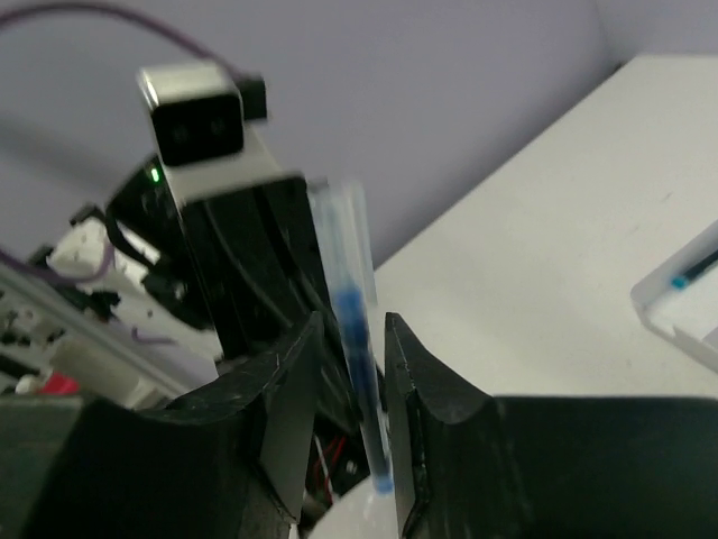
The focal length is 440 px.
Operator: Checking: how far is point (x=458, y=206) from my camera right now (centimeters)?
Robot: about 78.3 cm
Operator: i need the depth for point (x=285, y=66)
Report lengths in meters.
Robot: about 0.658 m
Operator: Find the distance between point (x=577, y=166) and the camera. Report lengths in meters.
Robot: about 0.664 m
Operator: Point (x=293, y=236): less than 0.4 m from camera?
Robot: yes
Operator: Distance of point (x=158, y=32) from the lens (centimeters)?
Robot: about 58.3 cm
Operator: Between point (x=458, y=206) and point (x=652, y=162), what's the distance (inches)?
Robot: about 11.8 in
